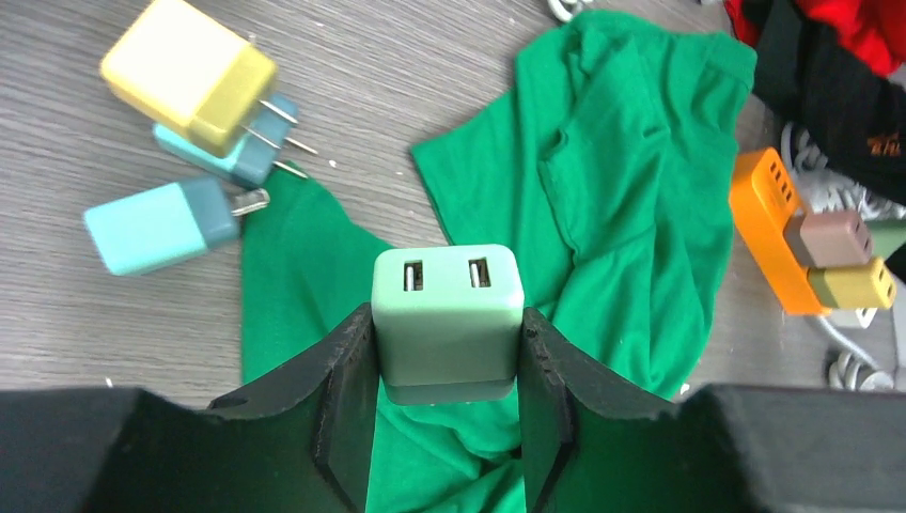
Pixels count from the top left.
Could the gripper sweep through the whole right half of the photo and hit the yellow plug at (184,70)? No
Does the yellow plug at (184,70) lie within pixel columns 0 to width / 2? Yes
